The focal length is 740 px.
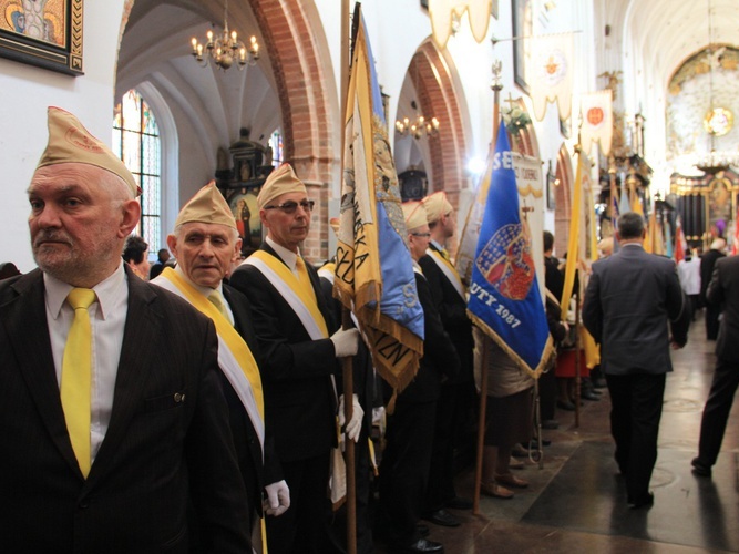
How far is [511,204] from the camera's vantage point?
4.84 meters

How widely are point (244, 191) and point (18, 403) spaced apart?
51.0 feet

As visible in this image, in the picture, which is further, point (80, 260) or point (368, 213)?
point (368, 213)

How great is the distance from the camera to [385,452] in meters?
4.04

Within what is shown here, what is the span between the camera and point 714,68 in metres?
39.5

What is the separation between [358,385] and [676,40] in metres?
41.7

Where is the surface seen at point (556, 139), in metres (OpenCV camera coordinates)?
(4.62, -3.40, 18.32)

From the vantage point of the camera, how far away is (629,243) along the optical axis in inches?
191

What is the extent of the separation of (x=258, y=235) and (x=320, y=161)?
7.94 meters

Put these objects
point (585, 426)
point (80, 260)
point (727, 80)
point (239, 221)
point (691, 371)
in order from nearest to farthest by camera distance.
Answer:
point (80, 260), point (585, 426), point (691, 371), point (239, 221), point (727, 80)

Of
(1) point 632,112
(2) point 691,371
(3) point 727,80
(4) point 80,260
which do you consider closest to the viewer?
(4) point 80,260

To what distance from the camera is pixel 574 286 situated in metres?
7.69

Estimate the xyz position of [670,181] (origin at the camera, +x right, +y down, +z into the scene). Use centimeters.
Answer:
(1569, -499, 3882)

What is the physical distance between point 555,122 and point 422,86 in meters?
7.09

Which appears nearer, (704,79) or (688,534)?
(688,534)

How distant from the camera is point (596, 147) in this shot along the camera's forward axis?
883 inches

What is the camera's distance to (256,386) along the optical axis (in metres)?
2.45

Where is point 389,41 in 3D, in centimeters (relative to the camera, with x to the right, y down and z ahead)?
(26, -304, 954)

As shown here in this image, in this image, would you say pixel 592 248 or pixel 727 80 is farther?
pixel 727 80

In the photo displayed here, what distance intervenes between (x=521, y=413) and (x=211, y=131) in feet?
45.6

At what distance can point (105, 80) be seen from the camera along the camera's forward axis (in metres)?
5.12

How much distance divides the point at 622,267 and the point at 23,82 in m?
3.94

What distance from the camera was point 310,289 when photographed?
3066 millimetres
